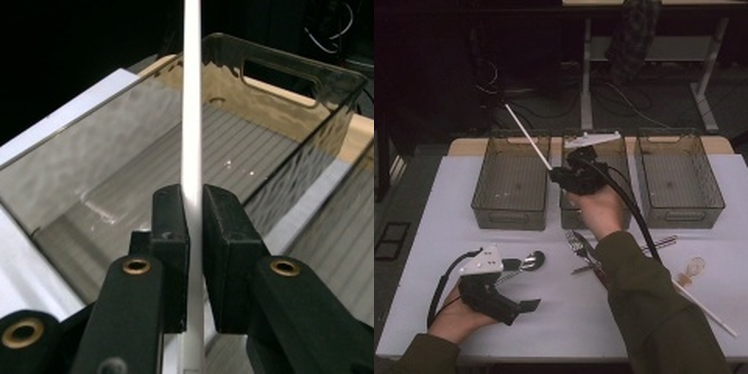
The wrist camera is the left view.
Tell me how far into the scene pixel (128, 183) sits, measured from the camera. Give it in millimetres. 316
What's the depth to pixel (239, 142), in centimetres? 34.2
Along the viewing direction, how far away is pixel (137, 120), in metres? 0.321
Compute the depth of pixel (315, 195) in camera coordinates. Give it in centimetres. 29.5
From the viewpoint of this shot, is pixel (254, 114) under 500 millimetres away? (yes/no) Yes.
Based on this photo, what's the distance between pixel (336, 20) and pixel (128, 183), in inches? 58.2
